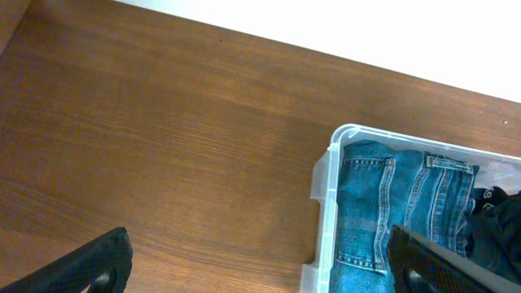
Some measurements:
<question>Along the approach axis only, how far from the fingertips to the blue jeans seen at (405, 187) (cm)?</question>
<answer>21.3</answer>
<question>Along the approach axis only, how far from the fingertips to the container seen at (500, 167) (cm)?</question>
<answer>24.4</answer>
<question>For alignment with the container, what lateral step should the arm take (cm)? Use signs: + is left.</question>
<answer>-33.1</answer>
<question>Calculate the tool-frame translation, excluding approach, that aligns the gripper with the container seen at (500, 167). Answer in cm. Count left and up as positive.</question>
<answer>[-33.1, -11.2]</answer>
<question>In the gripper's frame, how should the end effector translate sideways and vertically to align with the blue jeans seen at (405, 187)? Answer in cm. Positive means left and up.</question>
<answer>[-18.8, -12.5]</answer>
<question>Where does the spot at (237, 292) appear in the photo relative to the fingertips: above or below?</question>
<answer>below</answer>
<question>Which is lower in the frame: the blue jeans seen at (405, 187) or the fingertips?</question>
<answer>the fingertips</answer>
